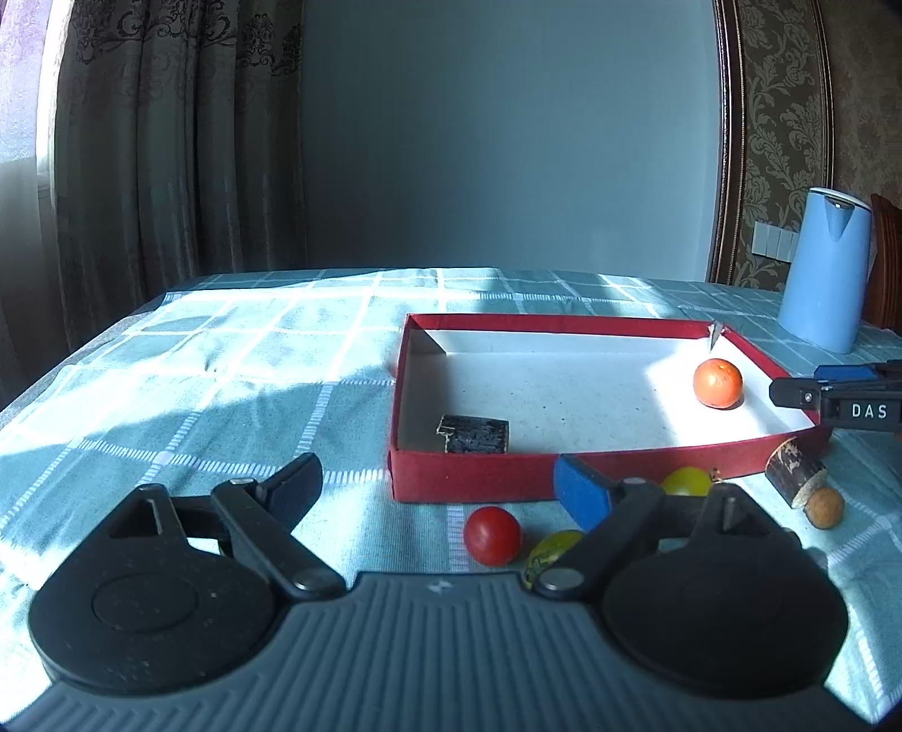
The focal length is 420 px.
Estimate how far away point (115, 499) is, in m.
0.174
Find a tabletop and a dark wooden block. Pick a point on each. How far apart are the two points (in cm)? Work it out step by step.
Tabletop: pixel (253, 360), depth ≈ 33.6 cm
Dark wooden block: pixel (472, 433), depth ≈ 20.5 cm
Difference across the image ≈ 17.9 cm
Depth difference = 33.6 - 20.5 = 13.1 cm
Straight-line distance = sqrt(difference across the image^2 + depth difference^2) = sqrt(17.9^2 + 13.1^2) = 22.2 cm
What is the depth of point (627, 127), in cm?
93.2
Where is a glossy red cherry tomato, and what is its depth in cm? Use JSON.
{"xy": [492, 534], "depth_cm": 16.3}
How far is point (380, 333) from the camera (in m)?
0.396
